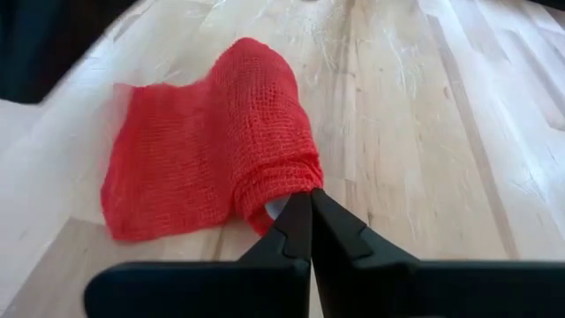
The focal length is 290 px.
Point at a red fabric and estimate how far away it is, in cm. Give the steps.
Pixel: (214, 153)
Opposite edges: (103, 184), (307, 118)
Apparent size = √((307 − 103)² + (184 − 118)²) = 214 px
Actual size ≈ 9.9 cm
Distance = focal length × actual size ÷ apparent size = 290 × 9.9 ÷ 214 = 13.4 cm
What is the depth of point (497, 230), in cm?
16.4
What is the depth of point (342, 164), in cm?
17.1
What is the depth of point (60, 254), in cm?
11.3
